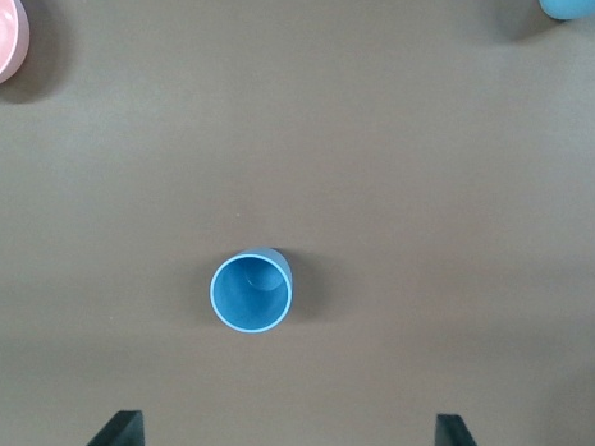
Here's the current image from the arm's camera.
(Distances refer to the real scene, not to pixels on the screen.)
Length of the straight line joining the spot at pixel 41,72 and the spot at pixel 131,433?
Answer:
0.546 m.
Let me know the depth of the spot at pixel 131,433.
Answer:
0.140 m.
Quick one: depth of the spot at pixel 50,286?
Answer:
0.607 m.
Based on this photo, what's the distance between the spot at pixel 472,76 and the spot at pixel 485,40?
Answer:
0.040 m.
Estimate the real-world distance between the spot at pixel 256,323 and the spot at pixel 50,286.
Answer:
0.279 m.
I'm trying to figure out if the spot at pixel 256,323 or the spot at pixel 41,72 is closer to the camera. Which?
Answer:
The spot at pixel 256,323.
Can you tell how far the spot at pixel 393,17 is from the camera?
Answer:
0.539 m.
